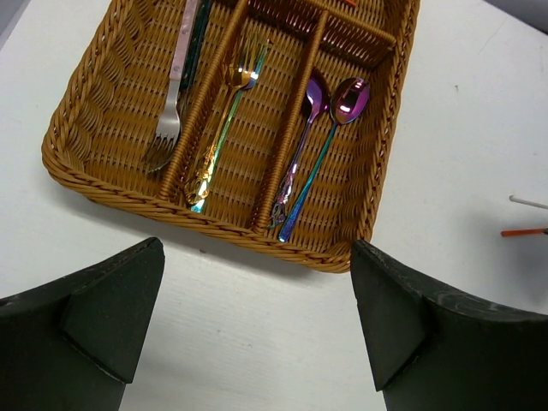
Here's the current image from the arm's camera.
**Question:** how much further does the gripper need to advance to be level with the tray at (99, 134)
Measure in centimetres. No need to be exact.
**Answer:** 18 cm ahead.

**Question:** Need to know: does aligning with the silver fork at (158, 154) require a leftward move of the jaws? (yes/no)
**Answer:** Yes

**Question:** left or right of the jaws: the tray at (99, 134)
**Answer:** For the tray at (99, 134), it's left.

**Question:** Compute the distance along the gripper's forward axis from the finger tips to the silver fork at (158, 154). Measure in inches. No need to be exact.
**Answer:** Estimated 7 in.

